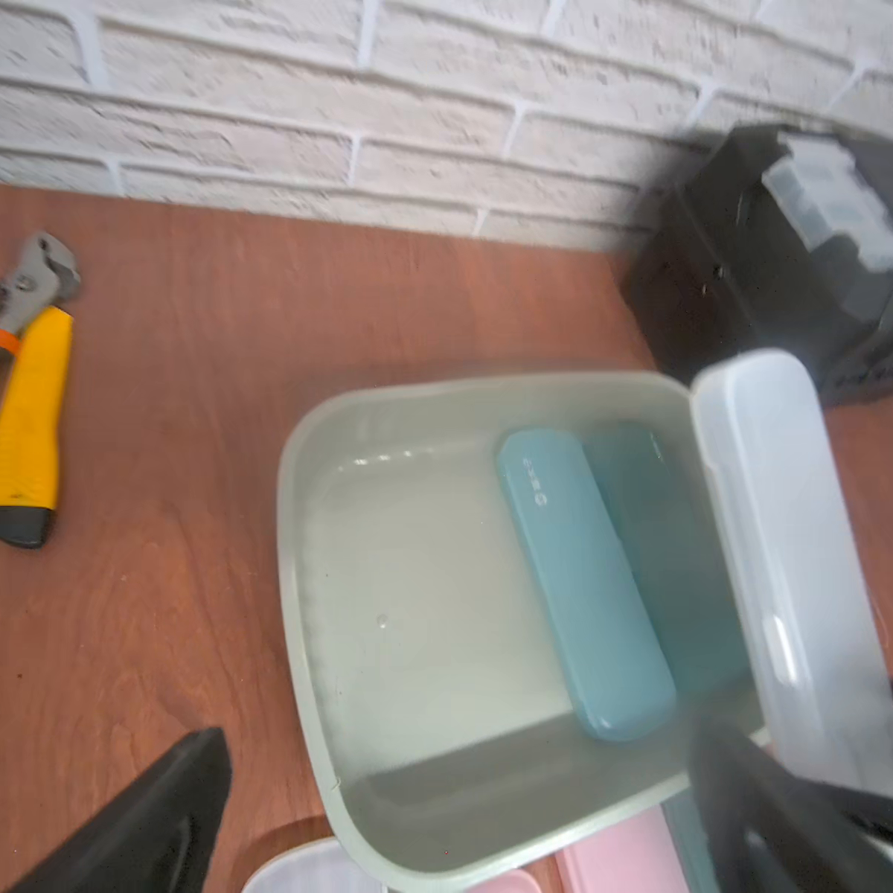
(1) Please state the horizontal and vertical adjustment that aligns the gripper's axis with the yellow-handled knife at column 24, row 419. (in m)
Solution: left: 0.266 metres and down: 0.029 metres
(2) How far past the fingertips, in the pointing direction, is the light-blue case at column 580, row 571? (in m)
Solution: about 0.228 metres
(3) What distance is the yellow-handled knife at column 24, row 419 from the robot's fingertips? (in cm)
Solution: about 34.4 centimetres
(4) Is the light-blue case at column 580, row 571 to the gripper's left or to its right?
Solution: right
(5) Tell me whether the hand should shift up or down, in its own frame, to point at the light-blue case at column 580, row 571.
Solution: down
